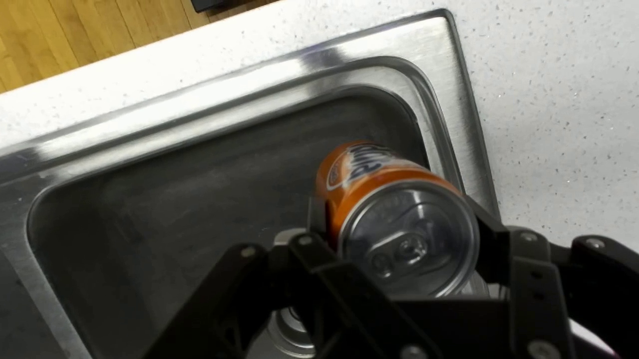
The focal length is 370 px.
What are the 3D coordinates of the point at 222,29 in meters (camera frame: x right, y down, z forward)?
(-0.075, -0.115, 0.279)

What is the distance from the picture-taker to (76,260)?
0.356m

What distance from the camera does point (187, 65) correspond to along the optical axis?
0.283 metres

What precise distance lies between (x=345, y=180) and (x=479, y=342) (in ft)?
0.297

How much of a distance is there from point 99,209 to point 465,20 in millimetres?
400

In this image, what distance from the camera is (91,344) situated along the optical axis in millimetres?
351

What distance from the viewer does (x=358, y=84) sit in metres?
0.295

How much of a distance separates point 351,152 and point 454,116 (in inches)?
6.20

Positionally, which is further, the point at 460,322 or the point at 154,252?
the point at 154,252

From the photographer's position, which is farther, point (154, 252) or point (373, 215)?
point (154, 252)

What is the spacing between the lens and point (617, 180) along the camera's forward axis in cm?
33.5

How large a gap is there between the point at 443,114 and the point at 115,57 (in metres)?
0.263

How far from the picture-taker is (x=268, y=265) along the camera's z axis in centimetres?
11.8

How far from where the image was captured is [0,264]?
321 millimetres

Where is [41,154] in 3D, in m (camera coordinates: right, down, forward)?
(-0.222, -0.020, 0.291)

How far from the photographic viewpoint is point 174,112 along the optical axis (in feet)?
0.938

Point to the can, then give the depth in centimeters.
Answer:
(349,171), 16.7 centimeters

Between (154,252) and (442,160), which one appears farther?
(154,252)
